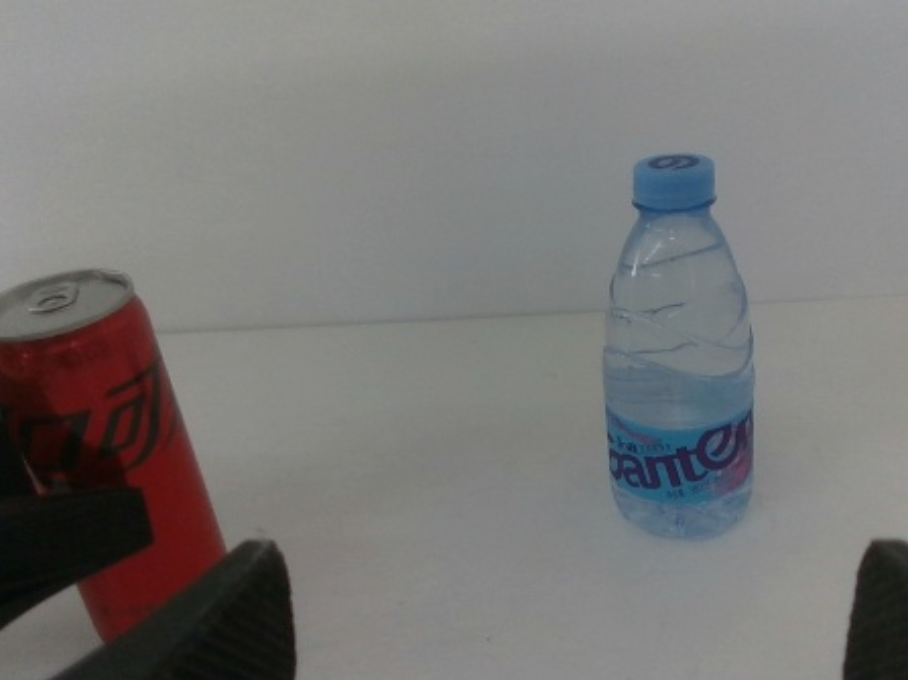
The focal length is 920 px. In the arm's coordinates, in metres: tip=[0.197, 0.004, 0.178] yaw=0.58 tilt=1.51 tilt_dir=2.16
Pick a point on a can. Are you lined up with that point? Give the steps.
Can: at (76, 457)
Spot straight below the gripper: below the image
Gap right in the image ≈ -0.154 m
Gap up in the image ≈ 0.158 m
Image right, in the arm's axes = (cos(yaw), sin(yaw)) = (cos(0.58), sin(0.58)) = (0.836, 0.548)
Image up, in the arm's axes = (-sin(yaw), cos(yaw)) = (-0.548, 0.836)
Move = gap right · image right + gap up · image up = -0.154 · (0.836, 0.548) + 0.158 · (-0.548, 0.836) = (-0.215, 0.048) m
New position = tip + move = (0.197, 0.004) + (-0.215, 0.048) = (-0.018, 0.052) m
Distance to move = √((-0.215)² + 0.048²) = 0.220 m
Lined up (within 0.02 m)? 0.220 ≥ 0.02, so no
